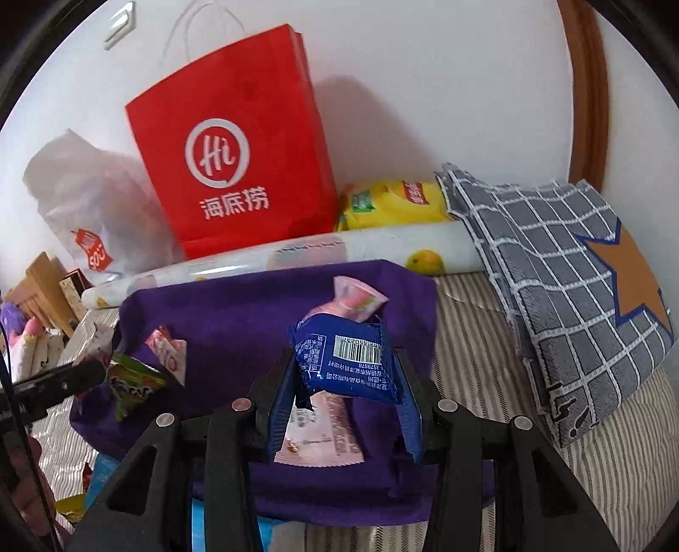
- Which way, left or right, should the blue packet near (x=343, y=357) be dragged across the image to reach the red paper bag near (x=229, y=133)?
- Left
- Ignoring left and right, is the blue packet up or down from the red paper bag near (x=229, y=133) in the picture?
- Down
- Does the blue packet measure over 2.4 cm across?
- Yes
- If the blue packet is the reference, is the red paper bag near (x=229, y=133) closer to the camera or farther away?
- Farther
